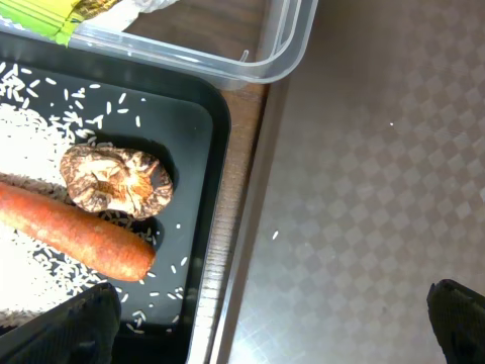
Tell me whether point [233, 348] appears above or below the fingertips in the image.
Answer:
Point [233, 348] appears below the fingertips in the image.
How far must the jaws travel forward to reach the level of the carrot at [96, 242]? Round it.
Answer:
The carrot at [96, 242]: 0.08 meters.
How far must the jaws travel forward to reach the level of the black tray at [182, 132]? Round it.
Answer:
The black tray at [182, 132]: 0.14 meters.
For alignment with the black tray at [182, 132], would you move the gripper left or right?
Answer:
From what I can see, left.
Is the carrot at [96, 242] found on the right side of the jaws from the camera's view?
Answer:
No
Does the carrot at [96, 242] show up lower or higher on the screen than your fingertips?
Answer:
In the photo, the carrot at [96, 242] appears higher than the fingertips.
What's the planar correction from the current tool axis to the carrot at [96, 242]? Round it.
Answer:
It's 0.10 meters to the left and 0.04 meters down.
